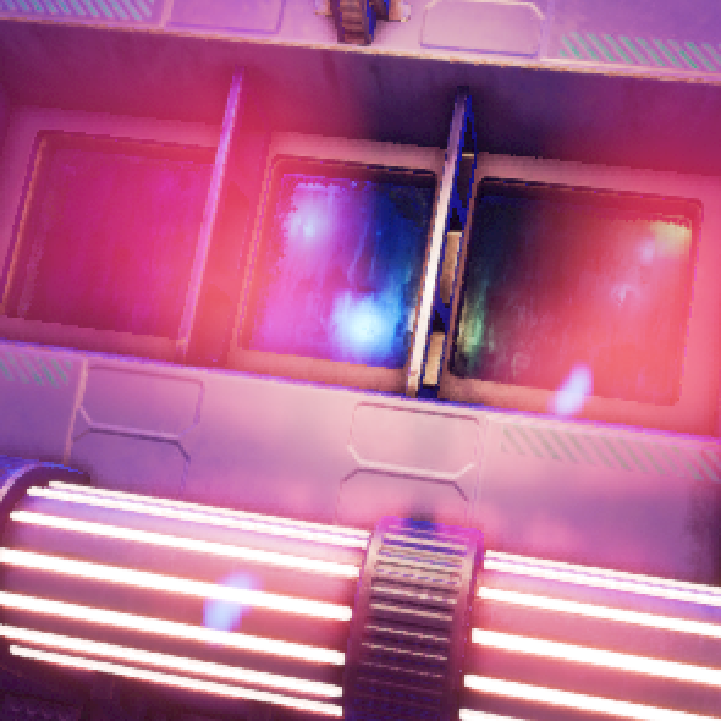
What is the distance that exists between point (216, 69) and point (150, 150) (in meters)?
0.72

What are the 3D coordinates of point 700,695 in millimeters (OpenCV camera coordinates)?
(1191, 1171, 2504)

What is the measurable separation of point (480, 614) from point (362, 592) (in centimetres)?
44

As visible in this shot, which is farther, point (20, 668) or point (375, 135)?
point (375, 135)

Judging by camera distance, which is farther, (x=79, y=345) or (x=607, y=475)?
(x=79, y=345)

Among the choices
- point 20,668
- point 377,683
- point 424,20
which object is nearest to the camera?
point 377,683

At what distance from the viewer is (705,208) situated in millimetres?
4137

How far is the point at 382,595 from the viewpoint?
2703 millimetres

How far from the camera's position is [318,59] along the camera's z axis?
13.9 feet

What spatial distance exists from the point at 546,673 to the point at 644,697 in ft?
1.15

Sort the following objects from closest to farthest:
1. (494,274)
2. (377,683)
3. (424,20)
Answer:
(377,683) → (424,20) → (494,274)

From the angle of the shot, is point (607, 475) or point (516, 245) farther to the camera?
point (516, 245)

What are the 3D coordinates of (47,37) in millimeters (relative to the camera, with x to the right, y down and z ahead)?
(-1601, -1625, 4551)

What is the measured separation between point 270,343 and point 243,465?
1.08 meters

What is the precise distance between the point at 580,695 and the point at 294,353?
8.29 feet

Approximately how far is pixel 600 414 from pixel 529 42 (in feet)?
5.96

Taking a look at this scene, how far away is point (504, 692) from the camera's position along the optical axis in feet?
8.59

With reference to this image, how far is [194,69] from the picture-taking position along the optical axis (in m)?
4.48

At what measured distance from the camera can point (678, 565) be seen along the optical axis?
10.3ft

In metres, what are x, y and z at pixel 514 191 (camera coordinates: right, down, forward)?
(0.87, -0.90, 4.46)

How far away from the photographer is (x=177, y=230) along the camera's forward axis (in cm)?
483

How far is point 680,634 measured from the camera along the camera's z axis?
2.58 meters

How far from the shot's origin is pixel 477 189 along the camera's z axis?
4.47 metres
